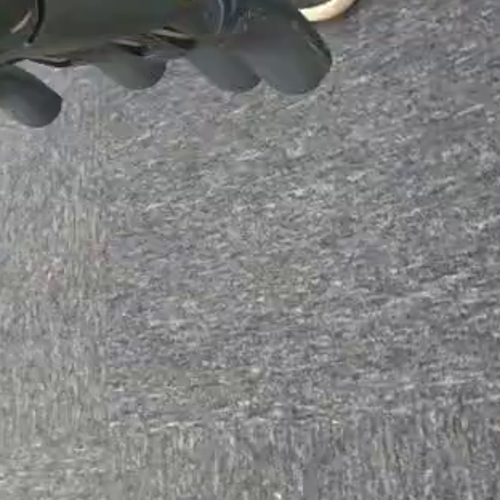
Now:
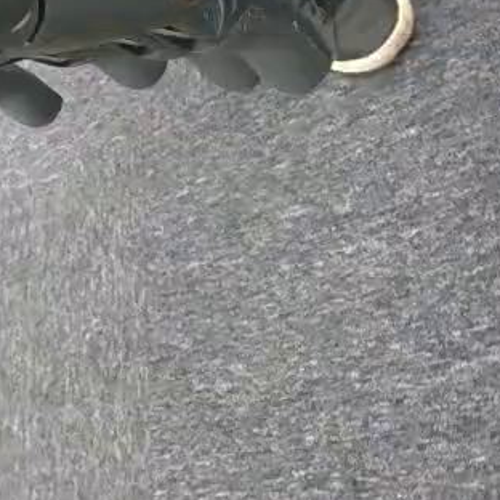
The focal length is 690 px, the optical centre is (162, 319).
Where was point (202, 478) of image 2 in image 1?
[154, 409]
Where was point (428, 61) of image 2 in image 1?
[381, 11]
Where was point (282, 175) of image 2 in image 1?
[240, 120]
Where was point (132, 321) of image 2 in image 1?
[92, 260]
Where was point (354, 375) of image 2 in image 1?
[299, 311]
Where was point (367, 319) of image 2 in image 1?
[312, 258]
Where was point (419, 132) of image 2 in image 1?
[369, 79]
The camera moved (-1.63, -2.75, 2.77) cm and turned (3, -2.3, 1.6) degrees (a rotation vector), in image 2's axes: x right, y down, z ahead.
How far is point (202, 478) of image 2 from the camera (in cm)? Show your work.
Match in image 1: (154, 409)
Lens distortion: small
Corrected for the turn = (154, 409) rotated by (-3, 2.3, -1.6) degrees = (185, 446)
Disparity in y = 446 − 478 = -32 px
Pixels from centre = 446 − 319 = 127 px
Depth = (focal length × move down − pixels from centre × move ahead) / disparity = (690 × (-2.75) − 127 × 2.77) / (-32) = (-1897.5 − 351.79) / (-32) = -2249.29 / (-32) = 70.3 cm
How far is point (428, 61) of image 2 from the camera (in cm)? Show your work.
Match in image 1: (381, 11)
Lens distortion: small
Corrected for the turn = (381, 11) rotated by (-3, 2.3, -1.6) degrees = (399, 43)
Disparity in x = 399 − 428 = -29 px
Pixels from centre = 399 − 162 = 237 px
Depth = (focal length × move right − pixels from centre × move ahead) / disparity = (690 × (-1.63) − 237 × 2.77) / (-29) = (-1124.7 − 656.49) / (-29) = -1781.19 / (-29) = 61.4 cm
